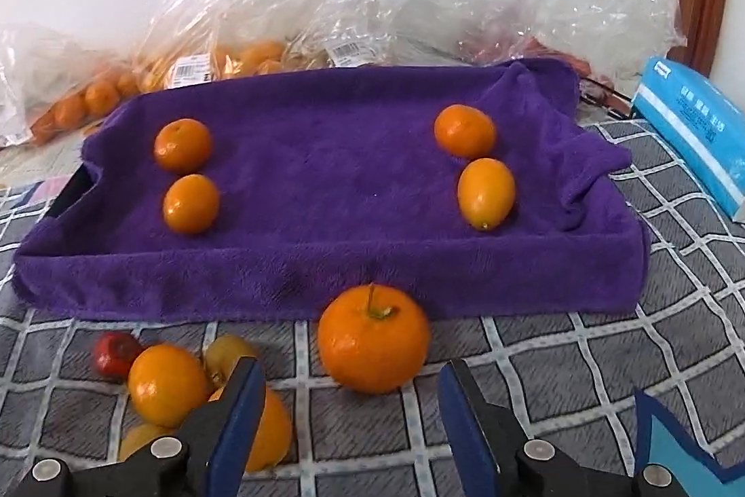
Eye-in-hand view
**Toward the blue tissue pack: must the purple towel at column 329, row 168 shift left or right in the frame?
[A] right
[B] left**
A

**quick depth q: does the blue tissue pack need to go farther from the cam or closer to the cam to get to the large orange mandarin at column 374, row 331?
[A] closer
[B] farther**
A

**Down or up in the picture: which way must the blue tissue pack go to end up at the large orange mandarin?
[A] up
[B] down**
B

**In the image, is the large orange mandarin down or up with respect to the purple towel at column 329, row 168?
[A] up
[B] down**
B

